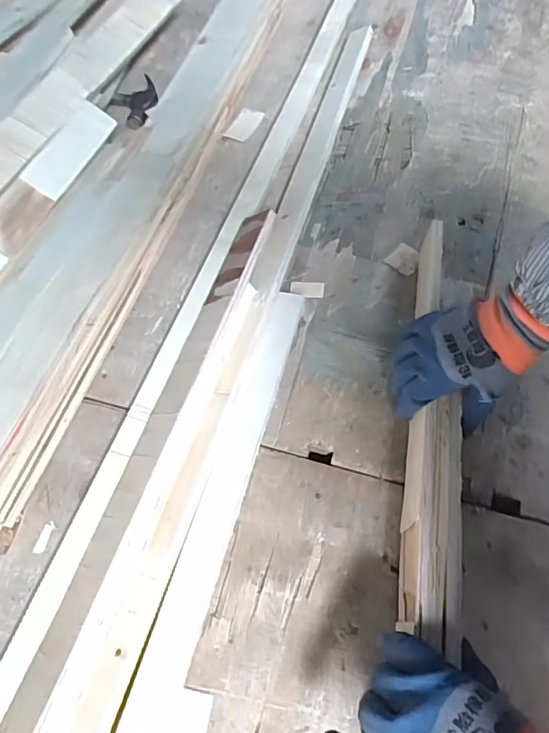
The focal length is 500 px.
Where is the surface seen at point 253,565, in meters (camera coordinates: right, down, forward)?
(-0.019, 0.179, 0.453)

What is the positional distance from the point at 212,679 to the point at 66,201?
54.9cm

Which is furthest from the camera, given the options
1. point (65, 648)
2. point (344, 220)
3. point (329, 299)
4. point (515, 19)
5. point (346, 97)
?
point (515, 19)

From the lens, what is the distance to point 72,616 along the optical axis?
40.4cm

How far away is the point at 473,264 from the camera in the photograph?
611mm

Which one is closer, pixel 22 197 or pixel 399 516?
pixel 399 516

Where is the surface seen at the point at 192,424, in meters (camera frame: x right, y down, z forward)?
(-0.078, 0.055, 0.477)

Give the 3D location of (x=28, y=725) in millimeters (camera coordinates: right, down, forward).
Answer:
(-179, 261, 365)

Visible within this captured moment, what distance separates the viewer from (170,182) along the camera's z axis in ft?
2.11

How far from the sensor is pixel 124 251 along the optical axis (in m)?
0.57

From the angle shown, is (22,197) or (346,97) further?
(346,97)

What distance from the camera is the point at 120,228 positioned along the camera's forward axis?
584 mm

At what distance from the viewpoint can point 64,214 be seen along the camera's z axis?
607 millimetres

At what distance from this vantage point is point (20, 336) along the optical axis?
0.51m

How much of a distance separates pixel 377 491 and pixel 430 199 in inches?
15.84

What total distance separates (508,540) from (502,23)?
0.84 metres

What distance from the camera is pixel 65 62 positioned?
0.70 meters

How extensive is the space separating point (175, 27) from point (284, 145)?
0.40 metres

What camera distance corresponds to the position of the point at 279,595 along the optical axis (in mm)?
438

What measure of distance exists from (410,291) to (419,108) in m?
0.34

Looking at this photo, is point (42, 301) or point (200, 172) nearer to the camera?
point (42, 301)

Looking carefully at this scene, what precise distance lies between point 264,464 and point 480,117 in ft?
1.99

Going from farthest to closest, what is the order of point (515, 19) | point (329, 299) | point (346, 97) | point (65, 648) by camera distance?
point (515, 19), point (346, 97), point (329, 299), point (65, 648)
